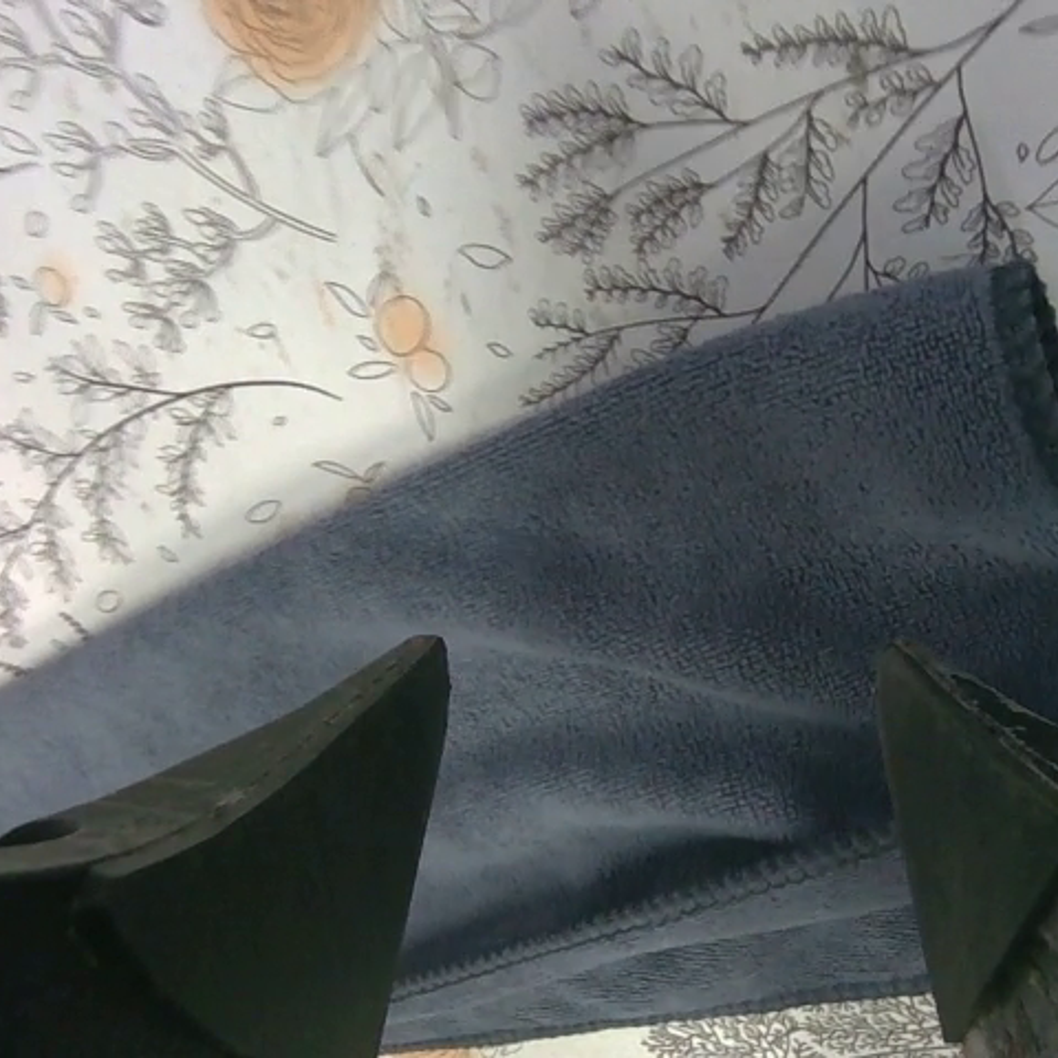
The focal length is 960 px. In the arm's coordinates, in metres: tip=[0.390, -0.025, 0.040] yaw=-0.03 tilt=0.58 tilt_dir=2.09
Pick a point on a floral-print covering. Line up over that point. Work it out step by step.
Floral-print covering: pixel (166, 254)
Where the gripper would land: (722, 566)
Offset right in the image ≈ -0.126 m
Offset up in the image ≈ 0.052 m
Image right, in the arm's axes = (cos(yaw), sin(yaw)) = (cos(-0.03), sin(-0.03)) = (1.000, -0.030)
Image up, in the arm's axes = (-sin(yaw), cos(yaw)) = (0.030, 1.000)
Move = offset right × image right + offset up × image up = -0.126 × (1.000, -0.030) + 0.052 × (0.030, 1.000) = (-0.124, 0.056) m
Goal = tip + move = (0.390, -0.025) + (-0.124, 0.056) = (0.266, 0.031) m
Length of the move = √((-0.124)² + 0.056²) = 0.136 m
Lined up before the move (within 0.02 m)? 0.136 ≥ 0.02, so no
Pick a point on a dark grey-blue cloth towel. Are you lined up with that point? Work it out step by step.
Dark grey-blue cloth towel: pixel (829, 490)
Where the gripper would land: (722, 566)
Offset right in the image ≈ 0.019 m
Offset up in the image ≈ 0.018 m
Image right, in the arm's axes = (cos(yaw), sin(yaw)) = (cos(-0.03), sin(-0.03)) = (1.000, -0.030)
Image up, in the arm's axes = (-sin(yaw), cos(yaw)) = (0.030, 1.000)
Move = offset right × image right + offset up × image up = 0.019 × (1.000, -0.030) + 0.018 × (0.030, 1.000) = (0.020, 0.017) m
Goal = tip + move = (0.390, -0.025) + (0.020, 0.017) = (0.410, -0.008) m
Length of the move = √(0.020² + 0.017²) = 0.026 m
Lined up (within 0.02 m)? 0.026 ≥ 0.02, so no
